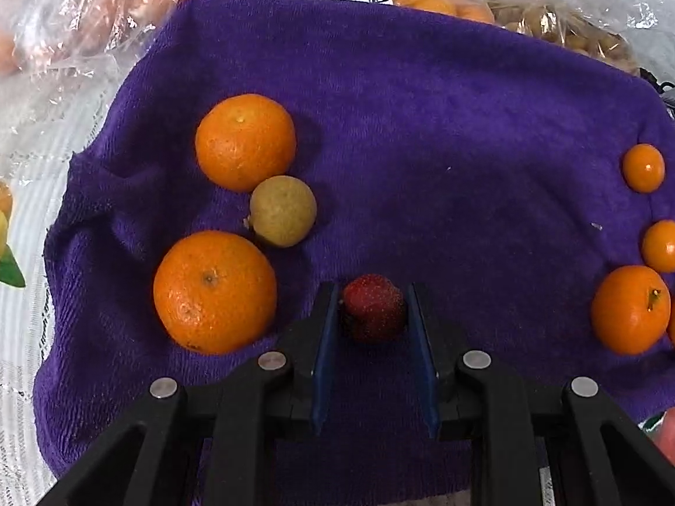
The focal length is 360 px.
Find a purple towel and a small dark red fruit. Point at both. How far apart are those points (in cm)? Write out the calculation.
Purple towel: pixel (460, 156), depth ≈ 17.1 cm
Small dark red fruit: pixel (372, 303), depth ≈ 11.5 cm
Gap in the image plane ≈ 7.0 cm
Depth gap = 17.1 - 11.5 = 5.6 cm
Distance = sqrt(gap in the image plane^2 + depth gap^2) = sqrt(7.0^2 + 5.6^2) = 9.0 cm
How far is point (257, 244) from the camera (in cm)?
13.2
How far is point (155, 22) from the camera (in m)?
0.153
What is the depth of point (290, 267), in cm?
13.1
